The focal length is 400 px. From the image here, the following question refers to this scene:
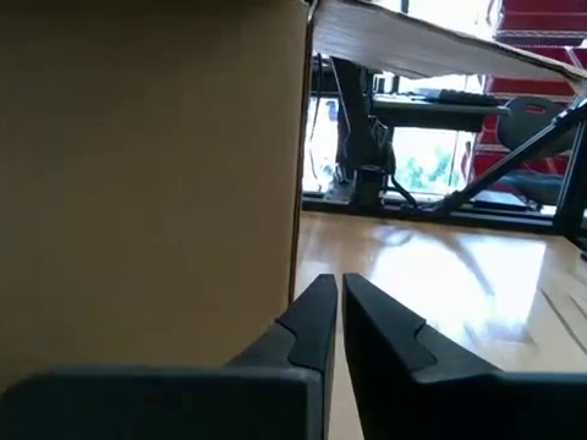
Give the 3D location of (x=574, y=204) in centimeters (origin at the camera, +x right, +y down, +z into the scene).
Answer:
(45.1, -2.5, 61.9)

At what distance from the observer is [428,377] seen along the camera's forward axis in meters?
0.05

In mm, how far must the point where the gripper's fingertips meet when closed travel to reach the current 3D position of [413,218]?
586

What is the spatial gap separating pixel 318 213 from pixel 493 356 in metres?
0.38

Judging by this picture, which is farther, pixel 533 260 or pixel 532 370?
pixel 533 260

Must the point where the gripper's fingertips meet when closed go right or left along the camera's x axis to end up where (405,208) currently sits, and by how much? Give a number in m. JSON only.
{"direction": "right", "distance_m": 0.177}

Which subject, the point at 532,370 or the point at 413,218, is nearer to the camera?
the point at 532,370

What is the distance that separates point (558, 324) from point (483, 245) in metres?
0.20

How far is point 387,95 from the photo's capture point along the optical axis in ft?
2.18

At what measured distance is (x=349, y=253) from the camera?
0.53 meters

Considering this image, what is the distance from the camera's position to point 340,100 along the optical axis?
658 millimetres

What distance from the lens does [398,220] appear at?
658 millimetres

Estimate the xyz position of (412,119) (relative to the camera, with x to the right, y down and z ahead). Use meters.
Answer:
(0.203, -0.172, 0.669)

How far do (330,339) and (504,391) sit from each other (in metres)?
0.04

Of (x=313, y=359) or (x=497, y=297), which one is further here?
(x=497, y=297)

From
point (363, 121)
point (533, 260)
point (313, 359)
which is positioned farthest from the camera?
point (363, 121)

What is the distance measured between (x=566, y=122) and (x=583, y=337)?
375 mm

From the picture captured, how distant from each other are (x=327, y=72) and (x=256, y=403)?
0.67 m

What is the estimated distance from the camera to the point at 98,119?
143 millimetres

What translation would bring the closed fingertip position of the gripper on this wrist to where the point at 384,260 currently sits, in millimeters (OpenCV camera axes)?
(107, 34, 406)

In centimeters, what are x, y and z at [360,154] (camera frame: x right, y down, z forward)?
(11.6, -11.3, 68.7)

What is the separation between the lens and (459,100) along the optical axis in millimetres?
654

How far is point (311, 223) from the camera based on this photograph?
0.63m

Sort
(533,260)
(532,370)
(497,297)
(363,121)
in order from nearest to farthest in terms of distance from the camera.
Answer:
(532,370), (497,297), (533,260), (363,121)

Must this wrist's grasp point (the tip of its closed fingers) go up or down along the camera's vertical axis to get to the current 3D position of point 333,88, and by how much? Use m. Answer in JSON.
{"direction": "up", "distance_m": 0.239}

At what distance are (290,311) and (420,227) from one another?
590 mm

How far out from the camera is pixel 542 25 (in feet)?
5.05
